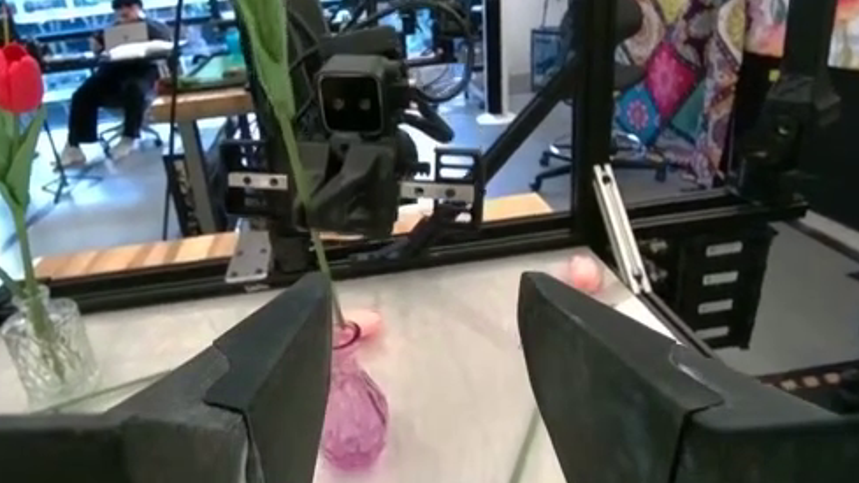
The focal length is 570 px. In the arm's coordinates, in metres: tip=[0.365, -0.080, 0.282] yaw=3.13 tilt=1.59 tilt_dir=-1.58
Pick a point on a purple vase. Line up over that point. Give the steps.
Purple vase: pixel (352, 418)
Going straight down, the gripper lands: below the picture
Error right in the picture ≈ -0.046 m
Error up in the picture ≈ 0.235 m
Picture right, in the arm's axes = (cos(yaw), sin(yaw)) = (cos(3.13), sin(3.13)) = (-1.000, 0.012)
Picture up, in the arm's axes = (-sin(yaw), cos(yaw)) = (-0.012, -1.000)
Move = error right × picture right + error up × picture up = -0.046 × (-1.000, 0.012) + 0.235 × (-0.012, -1.000) = (0.043, -0.236) m
Target = tip + move = (0.365, -0.080) + (0.043, -0.236) = (0.408, -0.316) m
Length of the move = √(0.043² + (-0.236)²) = 0.240 m
Lined up before moving (within 0.02 m)? 0.240 ≥ 0.02, so no
